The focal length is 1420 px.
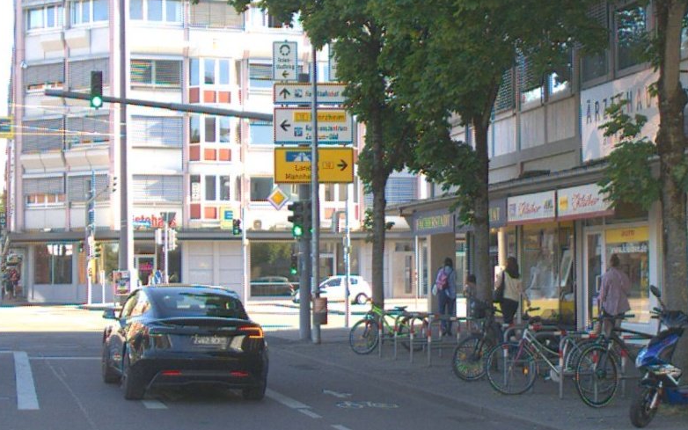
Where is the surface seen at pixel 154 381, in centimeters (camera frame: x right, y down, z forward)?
(-228, 191, 1710)

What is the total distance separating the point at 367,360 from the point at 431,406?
7891mm

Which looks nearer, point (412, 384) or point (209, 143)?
point (412, 384)

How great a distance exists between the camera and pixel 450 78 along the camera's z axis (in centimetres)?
1847

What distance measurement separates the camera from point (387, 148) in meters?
30.2

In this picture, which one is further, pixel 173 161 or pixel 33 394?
pixel 173 161

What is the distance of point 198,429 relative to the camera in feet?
48.6

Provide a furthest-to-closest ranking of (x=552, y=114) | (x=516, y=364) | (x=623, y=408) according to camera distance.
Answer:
(x=552, y=114) > (x=516, y=364) > (x=623, y=408)

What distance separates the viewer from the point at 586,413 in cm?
1601

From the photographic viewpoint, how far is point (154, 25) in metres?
76.9

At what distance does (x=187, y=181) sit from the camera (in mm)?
77399

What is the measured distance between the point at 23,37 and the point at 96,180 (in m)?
9.51

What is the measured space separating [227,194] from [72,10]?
41.9 feet

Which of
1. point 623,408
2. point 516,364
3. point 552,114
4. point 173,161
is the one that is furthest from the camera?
point 173,161

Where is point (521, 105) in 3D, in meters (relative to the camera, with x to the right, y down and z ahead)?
(4.16, -2.44, 33.32)

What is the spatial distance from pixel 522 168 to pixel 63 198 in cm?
4815

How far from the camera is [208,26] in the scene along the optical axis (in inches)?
3053

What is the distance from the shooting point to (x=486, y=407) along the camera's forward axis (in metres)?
17.2

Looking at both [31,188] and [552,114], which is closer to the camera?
[552,114]

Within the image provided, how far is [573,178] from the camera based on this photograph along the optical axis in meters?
25.5

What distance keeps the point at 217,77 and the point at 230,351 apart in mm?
61174

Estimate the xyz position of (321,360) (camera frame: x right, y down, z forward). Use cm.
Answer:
(-41, 254, 2611)

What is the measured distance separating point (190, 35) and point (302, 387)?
5814 centimetres
